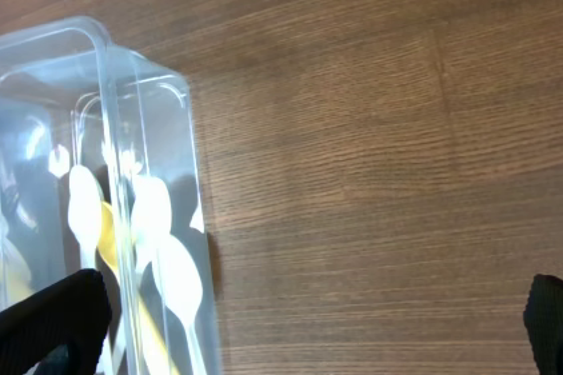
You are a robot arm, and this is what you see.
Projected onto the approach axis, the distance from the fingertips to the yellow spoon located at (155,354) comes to 15 cm.
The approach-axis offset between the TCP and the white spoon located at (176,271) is 16 cm.
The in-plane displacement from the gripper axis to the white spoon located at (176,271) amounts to 10 cm to the left and 14 cm down.
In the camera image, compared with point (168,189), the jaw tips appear lower.
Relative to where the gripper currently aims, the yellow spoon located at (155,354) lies 12 cm to the left and 20 cm down.
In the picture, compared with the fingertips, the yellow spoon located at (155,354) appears lower.
